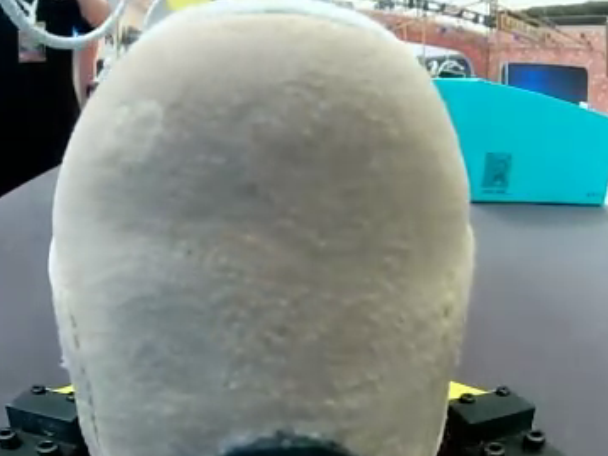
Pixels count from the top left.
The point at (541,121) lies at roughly 0.355 meters from the camera.
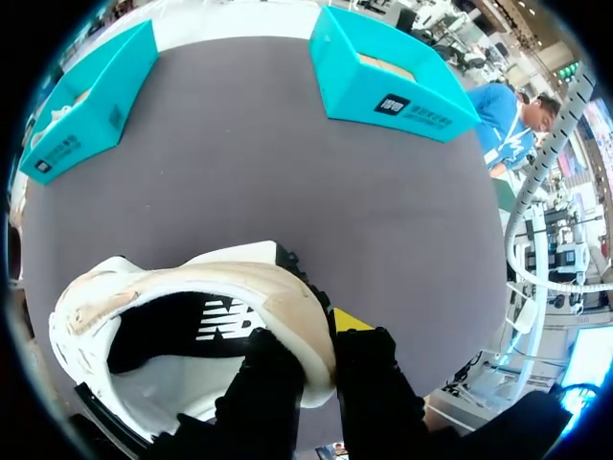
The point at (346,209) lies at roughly 0.315 meters from the camera.
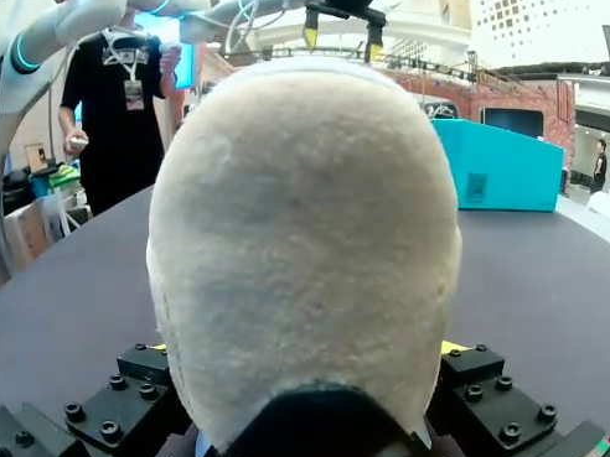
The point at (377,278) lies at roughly 0.049 meters from the camera.
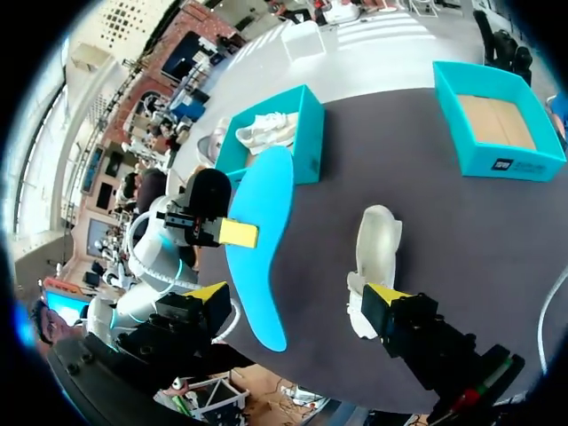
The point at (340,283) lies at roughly 0.441 meters from the camera.
